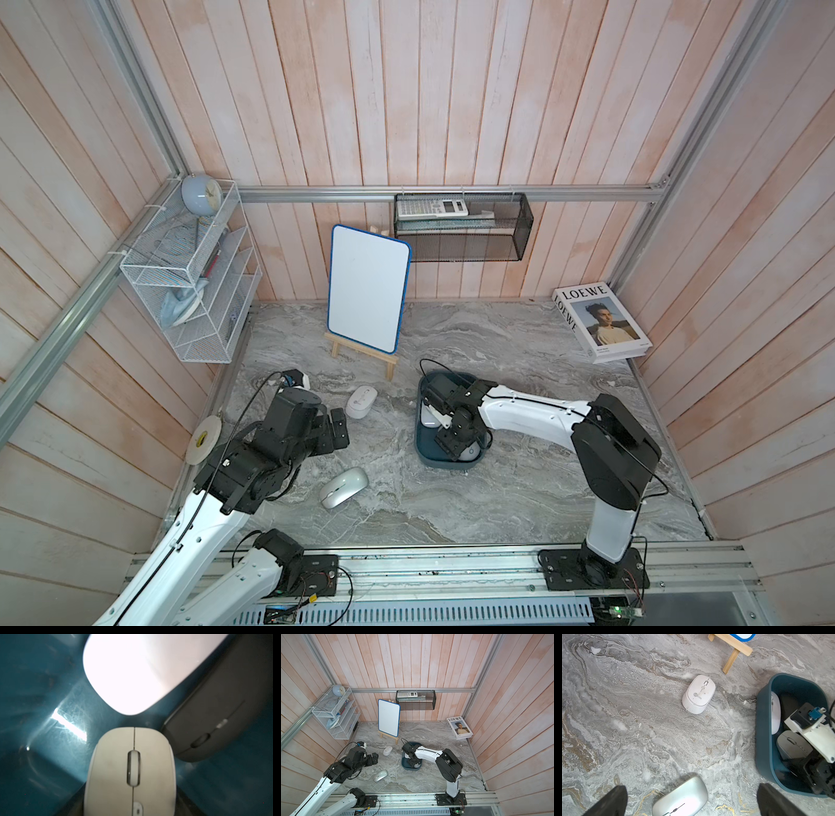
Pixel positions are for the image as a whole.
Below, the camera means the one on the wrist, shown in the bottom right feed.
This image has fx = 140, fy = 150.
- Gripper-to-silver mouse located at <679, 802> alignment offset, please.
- left by 2.5 centimeters / down by 17.3 centimeters
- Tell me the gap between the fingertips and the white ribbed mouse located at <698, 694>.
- 22.8 centimeters
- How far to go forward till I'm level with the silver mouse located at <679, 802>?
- 9.5 centimeters
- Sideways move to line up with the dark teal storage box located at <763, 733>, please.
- right by 15.3 centimeters
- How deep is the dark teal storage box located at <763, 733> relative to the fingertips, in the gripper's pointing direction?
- 18.5 centimeters
